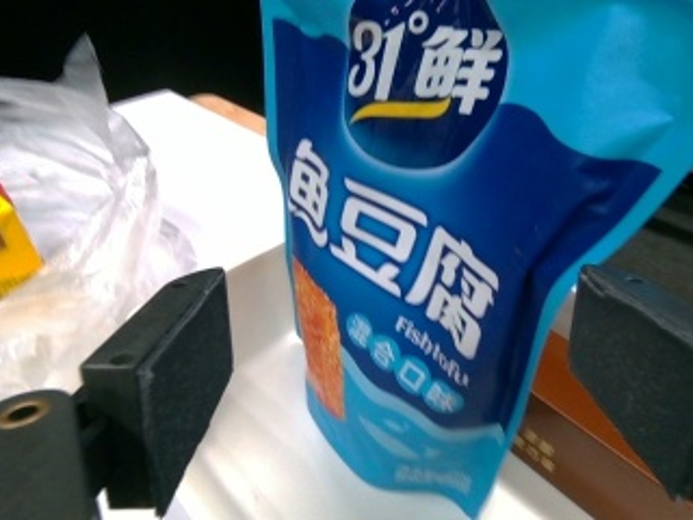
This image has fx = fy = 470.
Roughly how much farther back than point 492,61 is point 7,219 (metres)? 0.125
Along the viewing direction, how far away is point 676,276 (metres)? 1.358
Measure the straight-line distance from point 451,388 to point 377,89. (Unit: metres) 0.113
